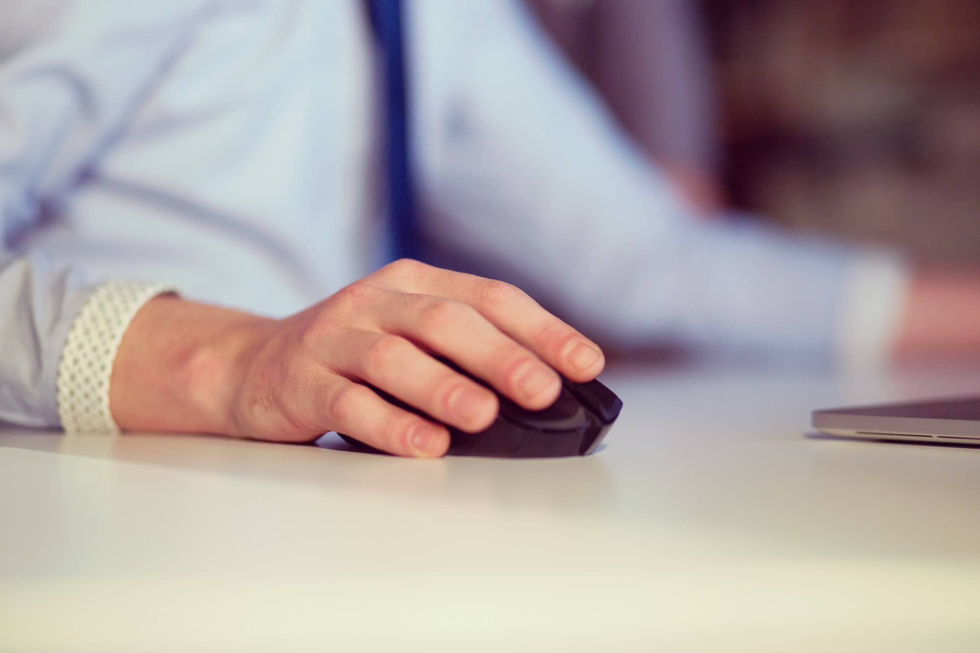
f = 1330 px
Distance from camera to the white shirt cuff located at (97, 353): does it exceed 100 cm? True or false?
False.
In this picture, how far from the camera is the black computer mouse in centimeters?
About 45.2 cm.
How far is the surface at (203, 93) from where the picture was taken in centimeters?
About 73.0 cm.
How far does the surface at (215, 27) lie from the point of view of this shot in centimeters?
About 73.2 cm.
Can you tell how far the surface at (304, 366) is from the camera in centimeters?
About 47.3 cm.
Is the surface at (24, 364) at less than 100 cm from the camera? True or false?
True.
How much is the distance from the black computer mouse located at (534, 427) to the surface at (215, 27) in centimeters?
About 38.2 cm.
